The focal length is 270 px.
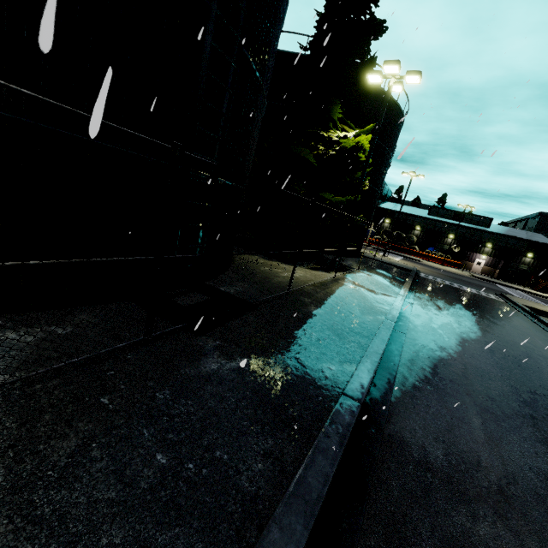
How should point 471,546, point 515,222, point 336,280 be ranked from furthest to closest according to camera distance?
point 515,222
point 336,280
point 471,546

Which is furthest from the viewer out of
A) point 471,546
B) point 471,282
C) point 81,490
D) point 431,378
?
point 471,282

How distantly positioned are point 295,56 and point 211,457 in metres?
21.9

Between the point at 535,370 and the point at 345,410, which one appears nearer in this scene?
the point at 345,410

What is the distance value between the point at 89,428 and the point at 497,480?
17.3 ft

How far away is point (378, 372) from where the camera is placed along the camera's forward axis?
18.6 feet

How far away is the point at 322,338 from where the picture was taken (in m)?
7.04

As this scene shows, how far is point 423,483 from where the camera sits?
3.42 m

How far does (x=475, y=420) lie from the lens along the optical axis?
501 cm

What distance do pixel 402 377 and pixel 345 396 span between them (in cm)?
231

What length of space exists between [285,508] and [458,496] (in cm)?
244

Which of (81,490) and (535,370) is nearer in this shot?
(81,490)

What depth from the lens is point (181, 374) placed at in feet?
13.6

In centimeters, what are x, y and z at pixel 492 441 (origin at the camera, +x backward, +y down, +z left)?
(-456, 279, -364)

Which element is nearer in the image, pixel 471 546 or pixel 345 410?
pixel 471 546

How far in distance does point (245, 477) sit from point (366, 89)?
17.2 m

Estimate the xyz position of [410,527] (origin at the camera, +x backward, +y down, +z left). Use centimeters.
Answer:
(-285, 264, -142)

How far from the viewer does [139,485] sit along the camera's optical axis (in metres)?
2.72

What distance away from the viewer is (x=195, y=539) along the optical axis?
246 centimetres

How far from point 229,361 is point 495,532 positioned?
387 cm

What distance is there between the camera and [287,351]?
18.9 feet

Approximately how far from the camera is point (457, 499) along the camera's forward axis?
3.31m

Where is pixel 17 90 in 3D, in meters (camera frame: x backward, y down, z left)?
(-2.35, -1.58, 2.20)
